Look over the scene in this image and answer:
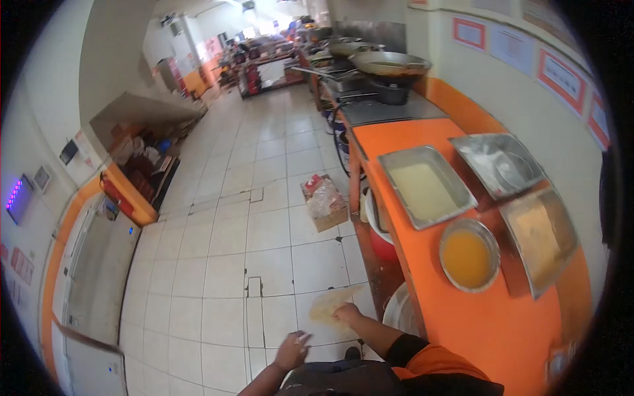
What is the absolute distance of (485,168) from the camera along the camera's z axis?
61.3 centimetres

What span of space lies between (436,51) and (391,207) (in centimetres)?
121.7

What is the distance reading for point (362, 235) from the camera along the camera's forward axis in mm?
1436

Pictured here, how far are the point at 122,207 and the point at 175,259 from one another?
907mm

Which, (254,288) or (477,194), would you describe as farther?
(254,288)

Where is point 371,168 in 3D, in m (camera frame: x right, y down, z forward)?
(0.279, -0.119, 0.804)

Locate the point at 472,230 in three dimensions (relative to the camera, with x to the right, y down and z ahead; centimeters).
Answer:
(49.2, 9.7, 43.5)

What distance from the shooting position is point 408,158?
0.680 m

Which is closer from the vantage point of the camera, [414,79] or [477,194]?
[477,194]

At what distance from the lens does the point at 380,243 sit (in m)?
1.281

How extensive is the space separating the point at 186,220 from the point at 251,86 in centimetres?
298.4

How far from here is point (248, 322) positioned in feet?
3.966

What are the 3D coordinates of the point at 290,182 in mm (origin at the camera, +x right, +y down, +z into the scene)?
(-137, -146, 2020)

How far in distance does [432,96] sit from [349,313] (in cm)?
139.1

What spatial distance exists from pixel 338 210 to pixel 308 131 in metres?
1.462

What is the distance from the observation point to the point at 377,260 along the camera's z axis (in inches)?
48.81

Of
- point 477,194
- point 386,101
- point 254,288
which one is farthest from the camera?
point 254,288

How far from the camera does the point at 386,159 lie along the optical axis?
27.09 inches

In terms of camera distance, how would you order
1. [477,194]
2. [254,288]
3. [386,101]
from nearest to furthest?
[477,194] < [386,101] < [254,288]

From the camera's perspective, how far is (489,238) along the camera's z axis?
1.397 ft

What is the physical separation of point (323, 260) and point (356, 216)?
16.73 inches

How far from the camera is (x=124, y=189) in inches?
64.48
